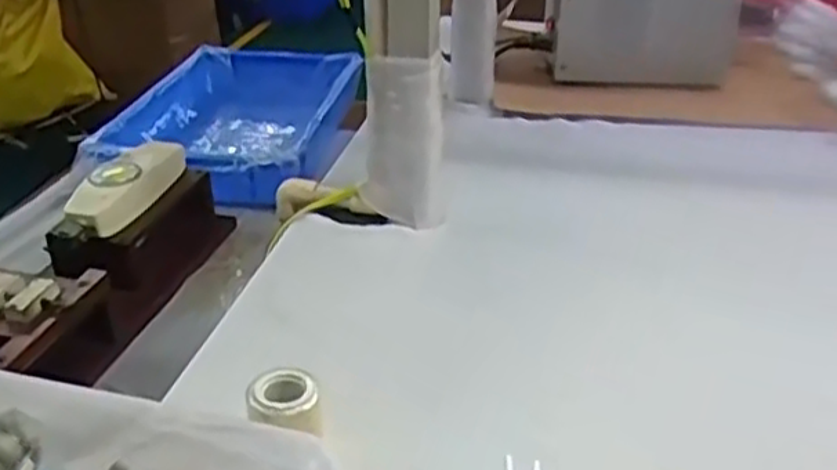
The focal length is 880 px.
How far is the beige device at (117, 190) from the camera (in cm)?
102.5
